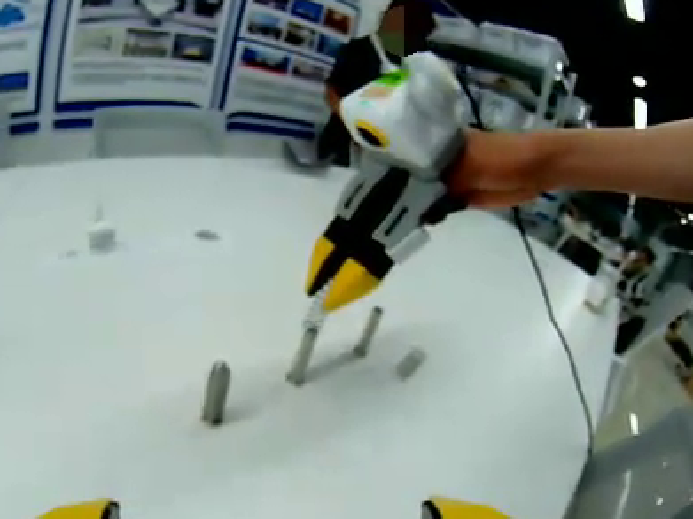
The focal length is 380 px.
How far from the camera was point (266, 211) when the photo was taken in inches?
29.09

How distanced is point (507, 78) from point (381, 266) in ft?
12.717

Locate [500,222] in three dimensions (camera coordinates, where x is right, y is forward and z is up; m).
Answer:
(0.735, 1.684, 0.198)

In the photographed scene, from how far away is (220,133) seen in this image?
1.127 m

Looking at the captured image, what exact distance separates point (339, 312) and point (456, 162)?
0.851 ft

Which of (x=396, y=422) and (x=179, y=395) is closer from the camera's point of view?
(x=179, y=395)

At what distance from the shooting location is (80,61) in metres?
1.406

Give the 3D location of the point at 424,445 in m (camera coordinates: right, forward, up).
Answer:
(0.077, 0.304, -0.161)

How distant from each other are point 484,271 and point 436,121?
680mm

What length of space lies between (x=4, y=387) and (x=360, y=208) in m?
0.328

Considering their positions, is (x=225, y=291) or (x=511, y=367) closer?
(x=225, y=291)

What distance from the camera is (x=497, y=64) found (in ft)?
7.725

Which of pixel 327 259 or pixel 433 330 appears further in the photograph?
pixel 433 330

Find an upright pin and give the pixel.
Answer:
(215,392)

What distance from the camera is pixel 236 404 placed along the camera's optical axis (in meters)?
0.279

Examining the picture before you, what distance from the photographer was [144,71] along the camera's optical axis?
5.581ft

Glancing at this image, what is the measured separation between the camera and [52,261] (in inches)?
14.51

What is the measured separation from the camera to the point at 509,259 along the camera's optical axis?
107.4cm
